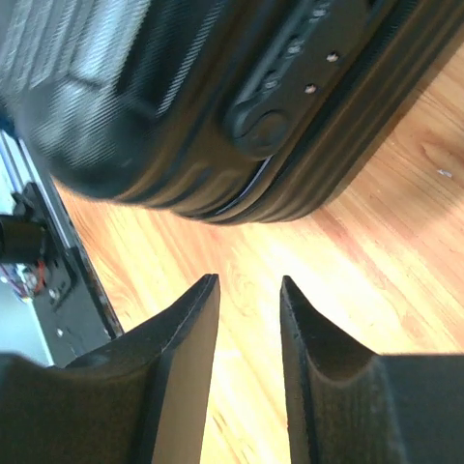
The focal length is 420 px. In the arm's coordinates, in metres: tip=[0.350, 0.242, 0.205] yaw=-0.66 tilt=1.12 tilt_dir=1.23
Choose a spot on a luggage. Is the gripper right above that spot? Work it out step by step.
Luggage: at (202, 108)
Where the gripper would land: (391, 289)
Gap right in the picture ≈ -0.022 m
Gap up in the picture ≈ 0.071 m
Picture right, in the arm's axes = (cos(yaw), sin(yaw)) = (cos(-0.66), sin(-0.66)) = (0.790, -0.613)
Picture up, in the arm's axes = (-sin(yaw), cos(yaw)) = (0.613, 0.790)
Move = gap right × picture right + gap up × picture up = -0.022 × (0.790, -0.613) + 0.071 × (0.613, 0.790) = (0.026, 0.070) m
New position = tip + move = (0.350, 0.242) + (0.026, 0.070) = (0.376, 0.312) m
Length of the move = √(0.026² + 0.070²) = 0.075 m
Lined up (within 0.02 m)? 0.075 ≥ 0.02, so no
